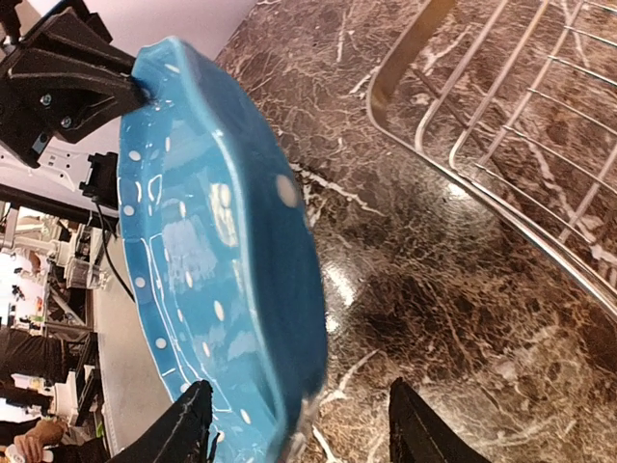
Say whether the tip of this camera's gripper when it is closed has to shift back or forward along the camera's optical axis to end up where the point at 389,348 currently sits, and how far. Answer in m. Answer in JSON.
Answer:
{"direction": "forward", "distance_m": 0.114}

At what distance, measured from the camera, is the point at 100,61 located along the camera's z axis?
5.01 inches

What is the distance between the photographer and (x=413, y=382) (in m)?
0.189

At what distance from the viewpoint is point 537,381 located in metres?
0.136

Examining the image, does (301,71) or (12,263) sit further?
(12,263)

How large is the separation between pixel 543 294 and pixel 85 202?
879 mm

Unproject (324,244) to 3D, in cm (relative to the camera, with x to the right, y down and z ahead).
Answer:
(2.1, 1.0, 27.2)

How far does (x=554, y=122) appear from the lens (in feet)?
0.515

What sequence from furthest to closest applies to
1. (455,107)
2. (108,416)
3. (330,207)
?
(108,416)
(330,207)
(455,107)

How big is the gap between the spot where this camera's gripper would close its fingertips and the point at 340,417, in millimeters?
153

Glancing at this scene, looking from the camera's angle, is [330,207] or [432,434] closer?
[432,434]

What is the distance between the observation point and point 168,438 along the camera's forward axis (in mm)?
61

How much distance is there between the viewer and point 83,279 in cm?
76.5

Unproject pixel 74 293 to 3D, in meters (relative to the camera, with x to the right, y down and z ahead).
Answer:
(-2.468, 0.671, 3.012)

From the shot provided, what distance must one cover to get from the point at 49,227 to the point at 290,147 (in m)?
1.248

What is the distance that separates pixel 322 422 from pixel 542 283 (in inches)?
7.26

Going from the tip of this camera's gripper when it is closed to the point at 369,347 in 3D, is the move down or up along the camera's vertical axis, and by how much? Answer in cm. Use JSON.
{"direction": "down", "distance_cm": 2.9}

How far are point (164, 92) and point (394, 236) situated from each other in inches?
6.81

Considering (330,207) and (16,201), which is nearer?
(330,207)

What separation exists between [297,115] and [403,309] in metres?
0.233

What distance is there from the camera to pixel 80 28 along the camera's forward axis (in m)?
0.125

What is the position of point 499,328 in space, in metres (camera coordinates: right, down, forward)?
(0.115, 0.055, 0.161)

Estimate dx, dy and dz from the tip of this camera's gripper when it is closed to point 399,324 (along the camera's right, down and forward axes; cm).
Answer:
(6.6, 0.9, 11.4)

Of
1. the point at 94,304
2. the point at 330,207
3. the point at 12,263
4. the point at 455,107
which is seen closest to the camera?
the point at 455,107

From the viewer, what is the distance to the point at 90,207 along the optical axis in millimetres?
725

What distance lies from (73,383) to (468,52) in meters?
1.199

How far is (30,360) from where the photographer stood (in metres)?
1.871
